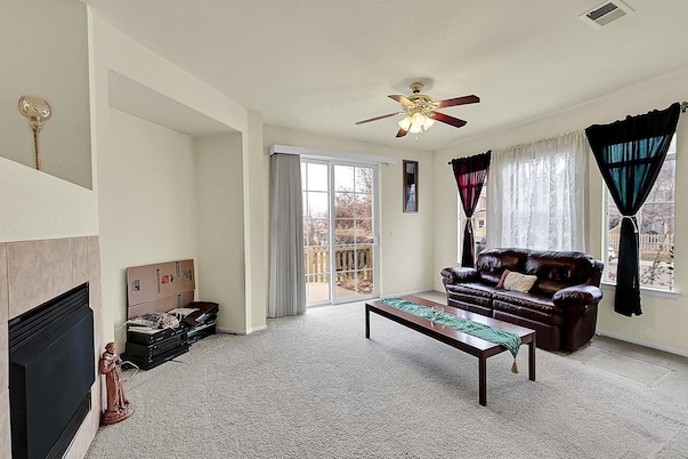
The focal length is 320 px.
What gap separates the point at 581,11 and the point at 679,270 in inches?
103

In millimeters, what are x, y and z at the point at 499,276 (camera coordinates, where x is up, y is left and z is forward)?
(-635, -2078, 4184)

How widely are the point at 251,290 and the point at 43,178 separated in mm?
2584

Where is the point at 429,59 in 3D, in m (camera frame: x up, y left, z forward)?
(1.41, -0.71, 2.63)

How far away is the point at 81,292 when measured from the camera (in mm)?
1847

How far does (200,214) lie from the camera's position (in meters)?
3.87

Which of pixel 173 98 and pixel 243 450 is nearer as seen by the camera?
pixel 243 450

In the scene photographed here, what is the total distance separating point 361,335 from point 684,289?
10.4 ft

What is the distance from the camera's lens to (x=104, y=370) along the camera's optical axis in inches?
79.9

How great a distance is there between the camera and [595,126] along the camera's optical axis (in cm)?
346

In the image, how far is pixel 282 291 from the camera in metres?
4.35

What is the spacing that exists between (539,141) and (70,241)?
484cm

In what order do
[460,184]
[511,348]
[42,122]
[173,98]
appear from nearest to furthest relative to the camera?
[42,122] < [511,348] < [173,98] < [460,184]

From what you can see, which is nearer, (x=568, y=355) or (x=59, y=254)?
(x=59, y=254)

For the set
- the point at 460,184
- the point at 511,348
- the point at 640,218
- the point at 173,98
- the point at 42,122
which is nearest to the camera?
the point at 42,122

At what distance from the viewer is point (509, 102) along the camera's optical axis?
356 cm

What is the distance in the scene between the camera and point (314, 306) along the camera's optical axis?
4.76 metres

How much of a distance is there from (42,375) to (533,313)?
3723 mm

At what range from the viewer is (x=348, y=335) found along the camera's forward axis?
11.8 feet

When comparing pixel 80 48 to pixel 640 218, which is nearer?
pixel 80 48

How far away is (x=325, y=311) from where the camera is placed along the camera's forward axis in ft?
15.0

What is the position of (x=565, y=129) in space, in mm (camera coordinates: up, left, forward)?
(1224, -2721, 3851)

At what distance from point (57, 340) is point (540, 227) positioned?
4737 mm
